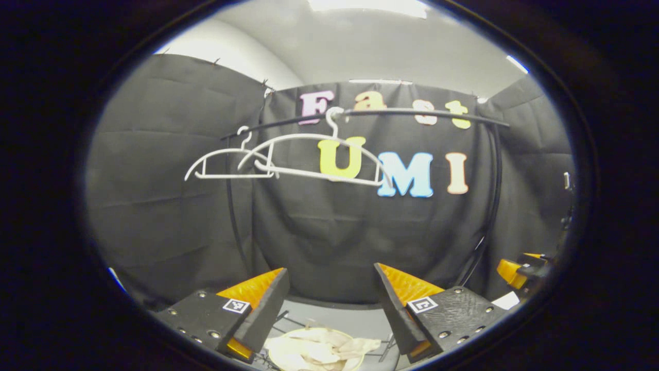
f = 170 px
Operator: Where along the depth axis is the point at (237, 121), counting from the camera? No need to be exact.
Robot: About 1016 millimetres.
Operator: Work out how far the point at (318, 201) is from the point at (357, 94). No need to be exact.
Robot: About 896 millimetres.
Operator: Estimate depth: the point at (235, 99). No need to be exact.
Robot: About 947 millimetres.
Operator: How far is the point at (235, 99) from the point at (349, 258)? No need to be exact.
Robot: About 1575 millimetres.
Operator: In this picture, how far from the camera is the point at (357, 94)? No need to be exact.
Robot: About 976 millimetres.
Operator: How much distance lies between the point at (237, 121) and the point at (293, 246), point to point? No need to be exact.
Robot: About 1132 millimetres.
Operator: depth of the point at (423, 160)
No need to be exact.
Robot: About 890 millimetres.
